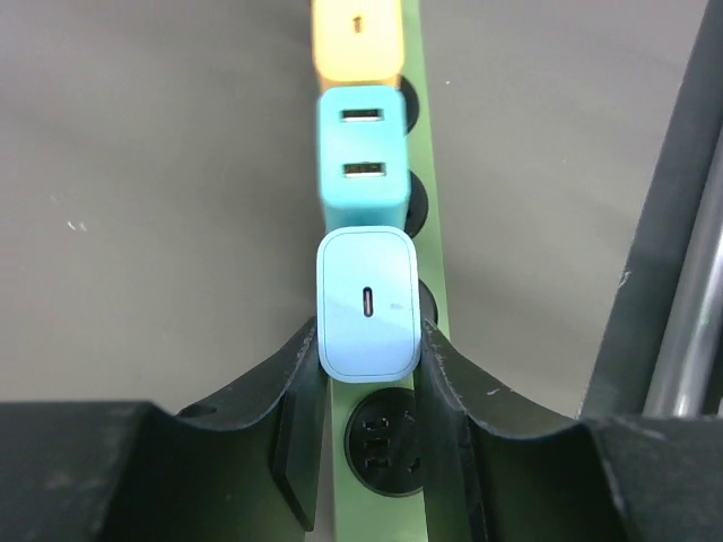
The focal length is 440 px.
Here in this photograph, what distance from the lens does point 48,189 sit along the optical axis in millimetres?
202

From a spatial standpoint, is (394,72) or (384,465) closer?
(394,72)

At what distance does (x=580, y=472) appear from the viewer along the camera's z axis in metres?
0.036

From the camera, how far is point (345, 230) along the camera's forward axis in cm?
13.1

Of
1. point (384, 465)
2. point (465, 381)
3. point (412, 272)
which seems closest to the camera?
point (465, 381)

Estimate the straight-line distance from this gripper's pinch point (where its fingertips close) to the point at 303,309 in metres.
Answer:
0.056

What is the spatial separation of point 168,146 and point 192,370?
4.19 inches

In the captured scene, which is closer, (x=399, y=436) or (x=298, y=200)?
(x=399, y=436)

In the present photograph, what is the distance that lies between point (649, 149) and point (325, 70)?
18.0 cm

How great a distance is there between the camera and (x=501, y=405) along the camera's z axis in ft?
0.250

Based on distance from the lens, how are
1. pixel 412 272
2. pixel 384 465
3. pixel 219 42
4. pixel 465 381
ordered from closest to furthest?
pixel 465 381
pixel 412 272
pixel 384 465
pixel 219 42

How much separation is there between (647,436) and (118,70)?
10.21 inches

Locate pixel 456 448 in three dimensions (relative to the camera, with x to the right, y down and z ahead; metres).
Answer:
(0.015, 0.029, 0.072)

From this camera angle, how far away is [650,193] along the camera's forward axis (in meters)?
0.220

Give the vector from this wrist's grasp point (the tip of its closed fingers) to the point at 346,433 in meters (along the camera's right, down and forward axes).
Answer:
(-0.009, 0.042, 0.017)

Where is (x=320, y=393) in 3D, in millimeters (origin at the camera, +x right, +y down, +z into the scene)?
(-14, 35, 129)

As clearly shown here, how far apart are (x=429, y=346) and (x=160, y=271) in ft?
0.451

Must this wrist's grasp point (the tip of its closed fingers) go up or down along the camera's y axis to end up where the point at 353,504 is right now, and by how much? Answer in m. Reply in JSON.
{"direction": "down", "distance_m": 0.071}

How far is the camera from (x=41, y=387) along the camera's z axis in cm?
18.3

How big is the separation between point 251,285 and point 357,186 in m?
0.089

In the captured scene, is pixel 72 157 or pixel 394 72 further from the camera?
pixel 72 157

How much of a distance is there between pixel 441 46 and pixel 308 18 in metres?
0.071

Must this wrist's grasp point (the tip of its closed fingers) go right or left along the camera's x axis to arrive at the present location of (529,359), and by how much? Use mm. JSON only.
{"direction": "right", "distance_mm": 72}

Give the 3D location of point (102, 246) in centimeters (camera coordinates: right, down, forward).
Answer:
(-12.0, -1.1, 19.7)

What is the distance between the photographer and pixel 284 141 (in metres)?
0.213

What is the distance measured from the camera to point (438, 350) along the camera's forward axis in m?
0.111

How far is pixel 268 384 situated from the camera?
0.293ft
